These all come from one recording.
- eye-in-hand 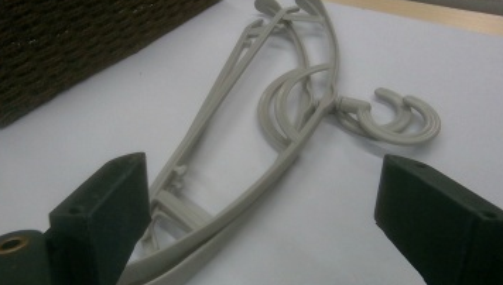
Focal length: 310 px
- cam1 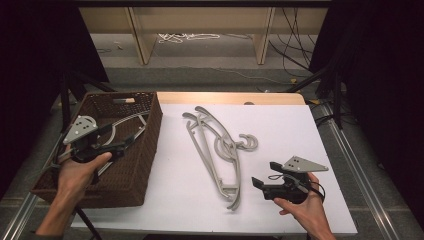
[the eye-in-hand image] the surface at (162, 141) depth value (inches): 11.3
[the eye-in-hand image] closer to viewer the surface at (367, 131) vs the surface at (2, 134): surface at (367, 131)
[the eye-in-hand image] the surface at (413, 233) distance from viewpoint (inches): 3.3
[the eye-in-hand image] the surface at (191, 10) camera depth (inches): 17.9
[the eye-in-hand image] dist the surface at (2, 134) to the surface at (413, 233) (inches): 15.4
